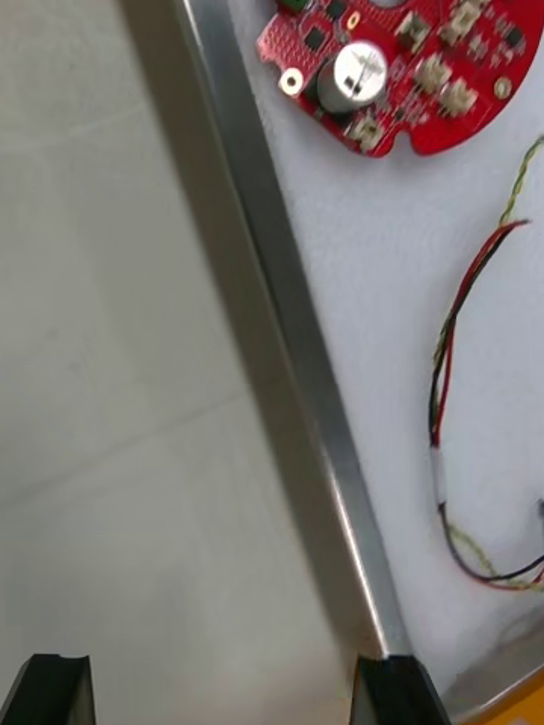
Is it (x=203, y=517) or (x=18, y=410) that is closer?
(x=18, y=410)

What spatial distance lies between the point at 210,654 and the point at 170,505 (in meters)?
0.066

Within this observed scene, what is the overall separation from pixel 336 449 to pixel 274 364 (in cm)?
4.0

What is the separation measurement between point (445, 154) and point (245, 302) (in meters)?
0.090

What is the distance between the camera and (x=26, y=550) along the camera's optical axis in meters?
0.178

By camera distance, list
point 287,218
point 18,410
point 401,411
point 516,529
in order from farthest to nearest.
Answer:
1. point 516,529
2. point 401,411
3. point 287,218
4. point 18,410

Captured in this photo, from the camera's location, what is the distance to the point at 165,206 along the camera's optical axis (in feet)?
0.578

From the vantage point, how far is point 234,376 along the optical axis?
0.653 feet

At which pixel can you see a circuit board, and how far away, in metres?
(405,23), 0.192 metres

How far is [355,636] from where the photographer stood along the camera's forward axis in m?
0.251

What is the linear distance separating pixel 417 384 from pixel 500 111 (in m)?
0.099

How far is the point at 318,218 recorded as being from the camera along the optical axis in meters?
0.200

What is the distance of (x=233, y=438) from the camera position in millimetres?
204

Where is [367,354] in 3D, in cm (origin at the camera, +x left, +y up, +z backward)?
(-3.5, 0.3, -22.1)

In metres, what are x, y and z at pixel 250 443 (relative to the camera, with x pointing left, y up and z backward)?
(0.008, -0.028, -0.207)

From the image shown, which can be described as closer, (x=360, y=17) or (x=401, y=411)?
(x=360, y=17)

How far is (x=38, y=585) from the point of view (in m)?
0.183

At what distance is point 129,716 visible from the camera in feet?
0.681
